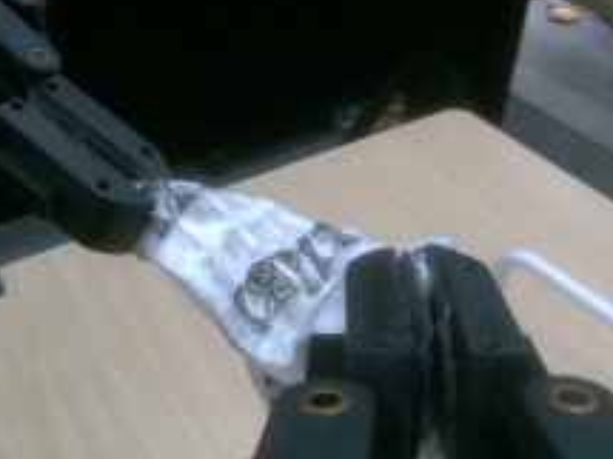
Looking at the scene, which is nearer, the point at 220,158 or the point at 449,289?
the point at 449,289

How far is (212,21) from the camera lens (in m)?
1.291

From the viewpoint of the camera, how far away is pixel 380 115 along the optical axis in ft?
5.470

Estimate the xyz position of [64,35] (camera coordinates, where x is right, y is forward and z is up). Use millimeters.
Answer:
(-433, 1164, 348)

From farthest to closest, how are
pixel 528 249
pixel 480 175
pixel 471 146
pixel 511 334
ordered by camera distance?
pixel 471 146 → pixel 480 175 → pixel 528 249 → pixel 511 334

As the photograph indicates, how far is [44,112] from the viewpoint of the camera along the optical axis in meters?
0.158

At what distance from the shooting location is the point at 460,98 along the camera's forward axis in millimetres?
1598

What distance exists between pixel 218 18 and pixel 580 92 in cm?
134.1

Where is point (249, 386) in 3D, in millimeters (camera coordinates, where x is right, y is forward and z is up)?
(-41, 452, -114)

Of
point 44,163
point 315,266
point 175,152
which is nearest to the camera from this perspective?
point 315,266

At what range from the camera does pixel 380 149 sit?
27.03 inches

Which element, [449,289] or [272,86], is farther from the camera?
[272,86]

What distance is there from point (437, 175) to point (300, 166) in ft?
0.476

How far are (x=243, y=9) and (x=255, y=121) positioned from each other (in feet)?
0.884

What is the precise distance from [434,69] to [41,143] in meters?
1.584

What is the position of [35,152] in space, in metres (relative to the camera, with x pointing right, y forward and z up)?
(-0.063, 0.150, 0.018)

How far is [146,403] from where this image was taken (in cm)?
44.4

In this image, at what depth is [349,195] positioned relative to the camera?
62.5cm

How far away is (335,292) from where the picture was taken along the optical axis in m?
0.099

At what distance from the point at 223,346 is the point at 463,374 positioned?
1.382ft

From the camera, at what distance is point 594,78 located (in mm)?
2131

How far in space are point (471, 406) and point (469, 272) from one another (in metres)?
0.026

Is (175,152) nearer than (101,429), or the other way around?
(101,429)
